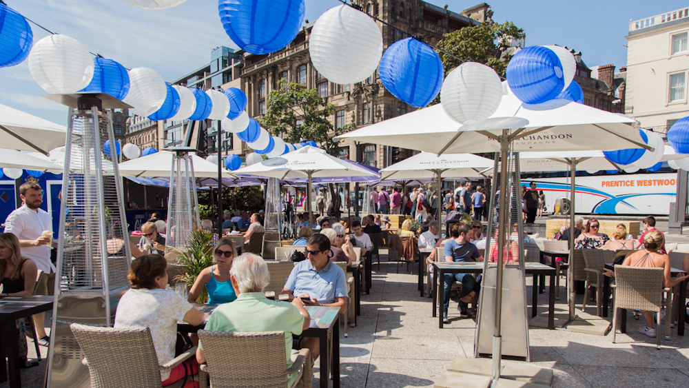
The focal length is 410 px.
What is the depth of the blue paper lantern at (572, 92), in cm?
462.5
